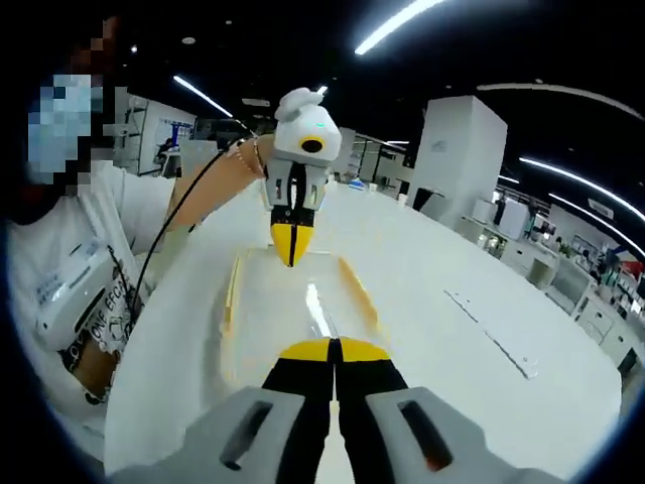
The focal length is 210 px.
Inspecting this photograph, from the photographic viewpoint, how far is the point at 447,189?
104.60 inches

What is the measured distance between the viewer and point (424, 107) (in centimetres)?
317.4

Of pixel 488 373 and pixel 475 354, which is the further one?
pixel 475 354

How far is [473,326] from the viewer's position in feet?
1.07

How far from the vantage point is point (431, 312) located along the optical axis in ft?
1.17

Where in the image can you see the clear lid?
(292, 303)

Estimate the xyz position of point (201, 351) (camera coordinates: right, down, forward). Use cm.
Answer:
(-15.4, 12.2, 18.8)

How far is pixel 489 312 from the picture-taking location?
0.38m

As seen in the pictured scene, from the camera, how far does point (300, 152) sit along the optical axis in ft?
0.72

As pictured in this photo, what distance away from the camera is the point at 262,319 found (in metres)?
0.27

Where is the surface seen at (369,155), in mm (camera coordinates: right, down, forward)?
(1026, -2647, 5796)

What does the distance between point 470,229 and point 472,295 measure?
2596mm

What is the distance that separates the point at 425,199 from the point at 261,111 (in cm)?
539.2

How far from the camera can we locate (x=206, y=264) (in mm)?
346

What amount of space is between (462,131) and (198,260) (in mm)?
3320

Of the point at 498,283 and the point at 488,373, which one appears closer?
the point at 488,373

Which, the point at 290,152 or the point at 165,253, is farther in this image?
the point at 165,253

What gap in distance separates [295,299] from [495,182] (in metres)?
3.74
